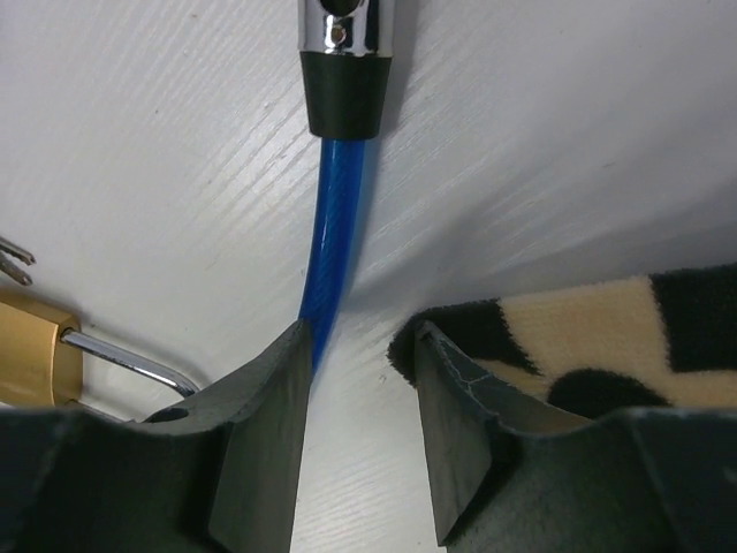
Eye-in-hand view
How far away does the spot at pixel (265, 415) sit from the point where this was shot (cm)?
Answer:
It's 8.0cm away.
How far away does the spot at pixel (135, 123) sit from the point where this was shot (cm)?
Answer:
It's 15.3cm away.
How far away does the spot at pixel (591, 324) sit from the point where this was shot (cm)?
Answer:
It's 13.4cm away.
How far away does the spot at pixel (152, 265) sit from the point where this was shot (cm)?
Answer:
It's 17.3cm away.
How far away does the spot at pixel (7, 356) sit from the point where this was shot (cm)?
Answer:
It's 18.8cm away.
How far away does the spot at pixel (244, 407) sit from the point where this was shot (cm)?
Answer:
It's 7.8cm away.
